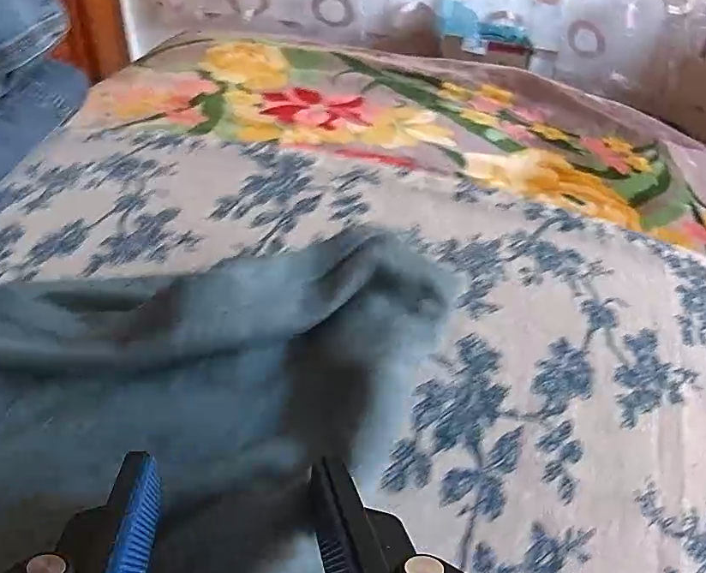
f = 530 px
Query: Could you estimate how far point x=649, y=396 is from the camera? (Unit: cm) No need to be exact. Reply in plain English.
Result: 19cm or so.
Query: Tell me how far it is between point x=641, y=146 and the floral bedspread near x=625, y=420. (Unit: cm) No need to be exact. Reply in plain English.
Result: ~108cm
Query: Is point x=495, y=483 farther from the camera than point x=223, y=566, or is it the other way around? Reply in plain English.
Result: My answer is point x=495, y=483.
Query: Say which is more distant from the camera: the floral bedspread near x=625, y=420 or point x=255, y=124. Reply in plain English.
Result: Point x=255, y=124 is deeper.
Query: How far away does point x=208, y=197 sit from the point where this was shot? (Unit: cm) No need to be exact. Reply in plain English.
Result: Close to 26cm.
Query: Work out how far point x=288, y=181 is from the camera's viewpoint. (Unit: cm) No need to be exact. Reply in plain English.
Result: Approximately 27cm.
